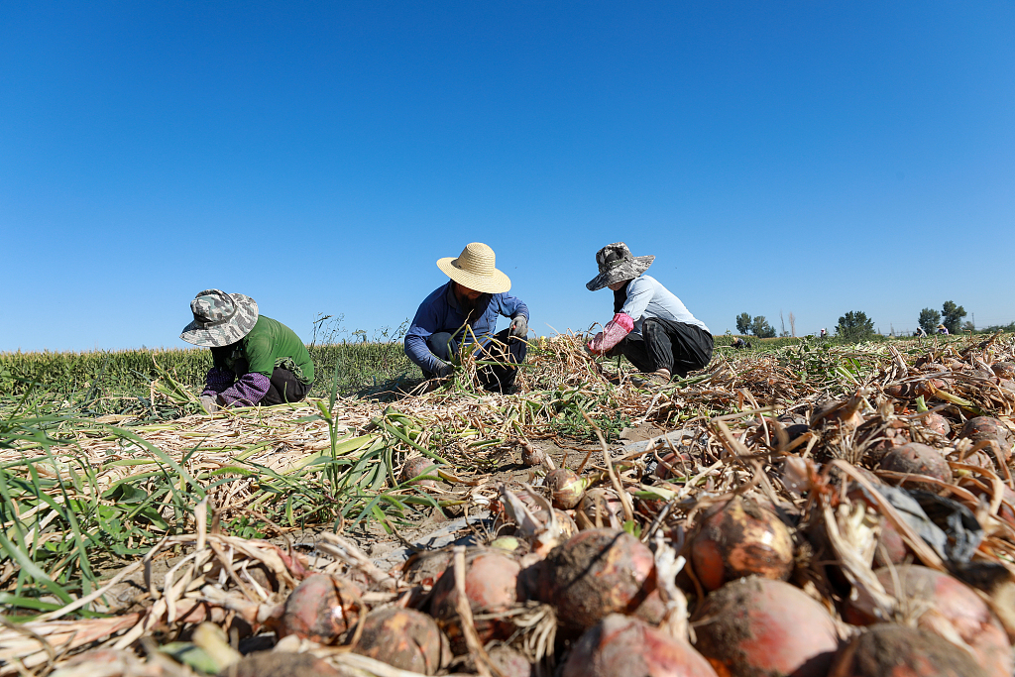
How far into the scene is the distant person in field near x=470, y=321, counting from the camera in meters?
Answer: roughly 3.36 metres
From this photo, how wide is the distant person in field near x=470, y=321 in meters?
Answer: roughly 0.78 metres
0.6 metres: is the camouflage bucket hat near x=219, y=319 wider than that? (Y/N)
Answer: N
What distance separates the worker in green shirt near x=247, y=353 from the worker in white long-sleeve shirt near x=646, y=319 in meters?
Answer: roughly 2.15 metres
What's the real length of the worker in white long-sleeve shirt near x=646, y=319, longest dimension in meters?
Answer: roughly 0.86 metres
